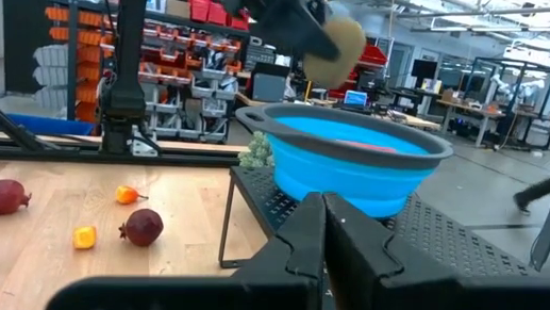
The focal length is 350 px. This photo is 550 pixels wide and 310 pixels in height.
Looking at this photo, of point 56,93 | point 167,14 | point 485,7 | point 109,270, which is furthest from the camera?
point 485,7

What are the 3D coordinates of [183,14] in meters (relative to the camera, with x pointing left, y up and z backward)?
(0.611, 0.939, -2.303)

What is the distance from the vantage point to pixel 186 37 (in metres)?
2.334

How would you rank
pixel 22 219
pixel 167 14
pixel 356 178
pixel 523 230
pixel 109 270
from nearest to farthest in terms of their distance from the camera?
pixel 356 178 → pixel 109 270 → pixel 22 219 → pixel 167 14 → pixel 523 230

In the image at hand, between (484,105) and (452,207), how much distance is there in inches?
120.92

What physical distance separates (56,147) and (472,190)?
14.282ft

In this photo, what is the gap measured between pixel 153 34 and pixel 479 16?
5457 mm

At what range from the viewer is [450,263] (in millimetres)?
280

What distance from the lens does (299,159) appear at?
0.301 meters

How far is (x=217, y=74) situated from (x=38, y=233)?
1.987 meters

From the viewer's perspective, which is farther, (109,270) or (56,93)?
(56,93)

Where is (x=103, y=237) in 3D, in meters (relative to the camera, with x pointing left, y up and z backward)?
(0.233, -0.111, -0.477)

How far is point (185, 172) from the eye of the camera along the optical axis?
0.752 m

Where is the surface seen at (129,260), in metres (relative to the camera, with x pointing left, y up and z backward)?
(0.182, -0.132, -0.439)

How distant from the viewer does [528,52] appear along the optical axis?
5580mm

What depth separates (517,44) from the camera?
5.516 meters

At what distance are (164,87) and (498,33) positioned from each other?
5676 mm

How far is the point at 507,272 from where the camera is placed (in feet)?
0.924

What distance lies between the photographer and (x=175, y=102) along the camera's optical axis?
7.833 feet

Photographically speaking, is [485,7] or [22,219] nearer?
[22,219]

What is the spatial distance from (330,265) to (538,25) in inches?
277.03

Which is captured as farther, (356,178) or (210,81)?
(210,81)

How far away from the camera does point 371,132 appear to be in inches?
17.13
